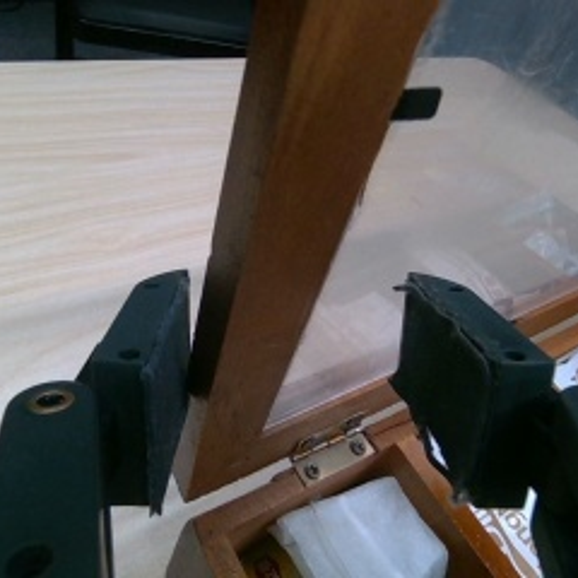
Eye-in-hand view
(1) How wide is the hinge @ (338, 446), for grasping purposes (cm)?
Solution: About 1.1 cm.
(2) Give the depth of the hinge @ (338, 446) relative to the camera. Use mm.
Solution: Its depth is about 144 mm.
